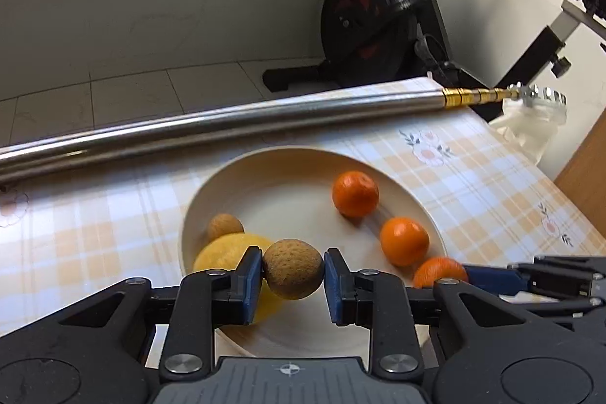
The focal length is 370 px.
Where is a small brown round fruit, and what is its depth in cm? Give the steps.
Position in the image: (292, 268)
Opposite edges: (293, 239), (293, 300)
Apparent size = 300 − 239 = 61 px
Actual size ≈ 2.3 cm
Distance from the camera = focal length × actual size / apparent size = 370 × 2.3 / 61 = 14.0 cm
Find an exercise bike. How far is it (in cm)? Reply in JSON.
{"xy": [395, 19], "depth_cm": 102.9}
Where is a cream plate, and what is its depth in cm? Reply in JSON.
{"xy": [283, 176], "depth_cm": 31.1}
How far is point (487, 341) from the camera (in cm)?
6.1
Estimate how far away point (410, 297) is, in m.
0.094
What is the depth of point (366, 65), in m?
1.196
